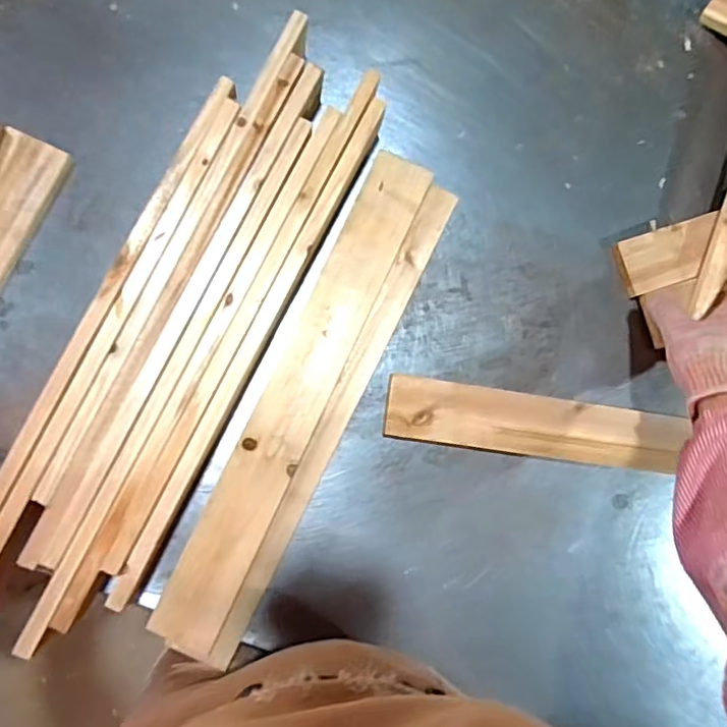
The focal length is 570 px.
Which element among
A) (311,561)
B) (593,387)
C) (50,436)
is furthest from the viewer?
(593,387)

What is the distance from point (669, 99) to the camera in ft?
2.04

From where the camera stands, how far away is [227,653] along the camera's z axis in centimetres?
50.7

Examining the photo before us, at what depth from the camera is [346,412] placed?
1.790 feet

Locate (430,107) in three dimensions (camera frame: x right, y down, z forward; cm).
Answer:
(7.0, -27.1, 60.4)

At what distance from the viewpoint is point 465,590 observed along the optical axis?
1.831 ft

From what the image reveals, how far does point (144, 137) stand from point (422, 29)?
1.021 feet

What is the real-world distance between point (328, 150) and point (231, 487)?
0.32 meters

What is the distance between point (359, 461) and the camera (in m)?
0.56

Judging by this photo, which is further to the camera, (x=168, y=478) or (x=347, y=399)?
(x=347, y=399)

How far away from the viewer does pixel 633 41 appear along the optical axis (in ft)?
2.08

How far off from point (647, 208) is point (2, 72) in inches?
25.44

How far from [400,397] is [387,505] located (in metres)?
0.11

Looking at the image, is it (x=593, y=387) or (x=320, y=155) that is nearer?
(x=320, y=155)

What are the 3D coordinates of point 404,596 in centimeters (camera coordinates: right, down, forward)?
(4.0, 22.5, 55.3)

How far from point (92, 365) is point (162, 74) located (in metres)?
0.30

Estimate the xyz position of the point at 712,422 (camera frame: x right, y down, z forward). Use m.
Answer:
(0.265, 0.044, 0.434)

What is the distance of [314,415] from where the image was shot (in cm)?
52.9

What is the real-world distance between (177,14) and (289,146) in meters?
0.19

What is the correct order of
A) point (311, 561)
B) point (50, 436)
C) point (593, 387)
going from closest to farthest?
point (50, 436) < point (311, 561) < point (593, 387)

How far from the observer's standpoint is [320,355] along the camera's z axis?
0.53 m

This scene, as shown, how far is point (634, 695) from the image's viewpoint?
1.823ft

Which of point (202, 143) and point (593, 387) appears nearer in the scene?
point (202, 143)
